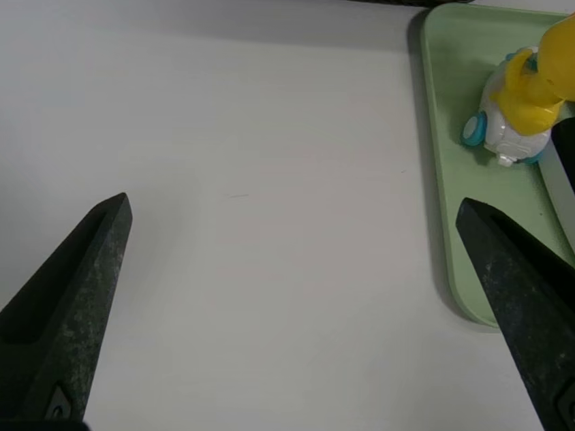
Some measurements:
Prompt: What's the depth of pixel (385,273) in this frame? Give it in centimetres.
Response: 31.4 centimetres

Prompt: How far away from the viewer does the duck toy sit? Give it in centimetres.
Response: 27.8 centimetres

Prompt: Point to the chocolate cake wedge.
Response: Not in frame

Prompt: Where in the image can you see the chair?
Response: No chair in view

